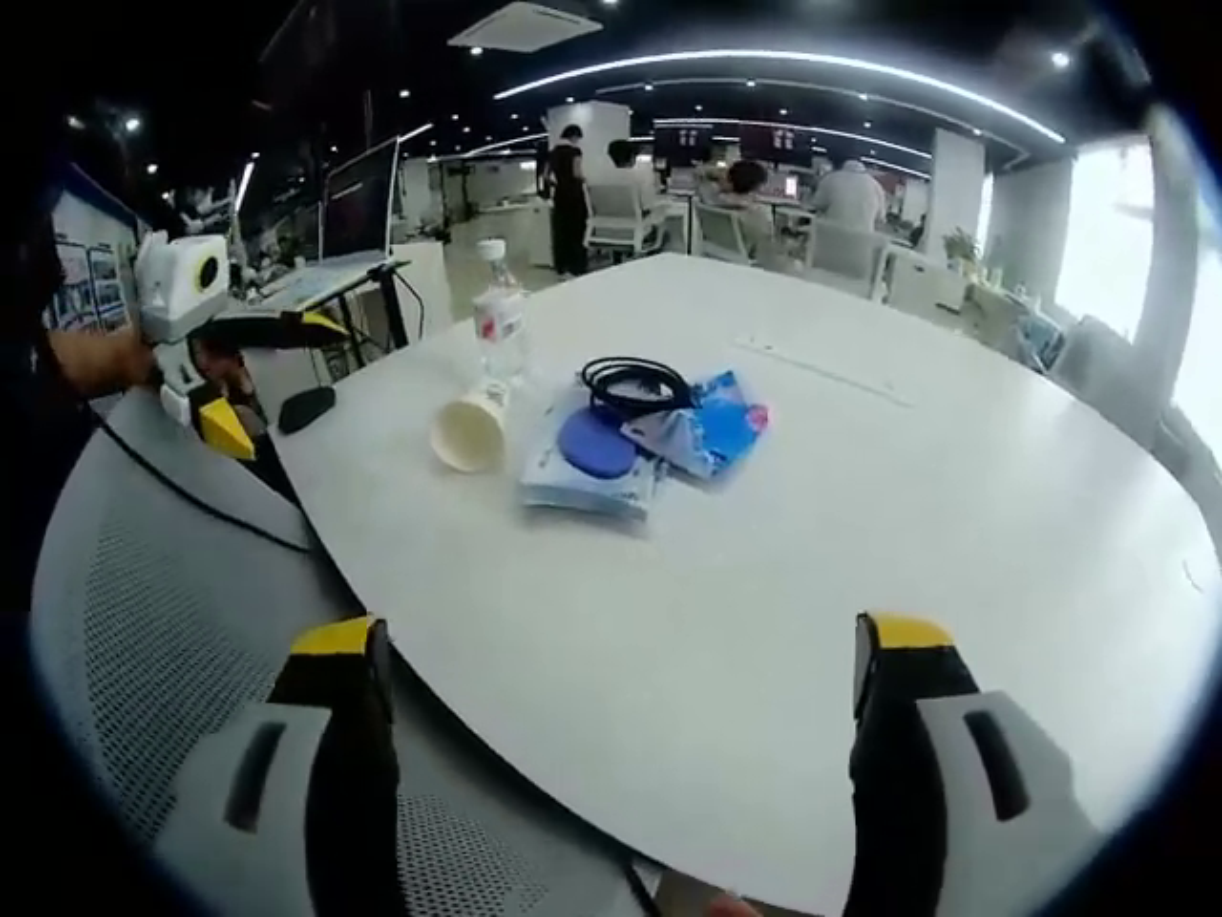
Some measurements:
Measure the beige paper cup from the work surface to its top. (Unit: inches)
Roughly 2.6 in

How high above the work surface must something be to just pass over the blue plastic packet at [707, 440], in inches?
Roughly 1.7 in

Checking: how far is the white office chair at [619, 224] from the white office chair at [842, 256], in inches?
Roughly 65.9 in

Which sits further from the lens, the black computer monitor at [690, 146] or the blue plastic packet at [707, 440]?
The black computer monitor

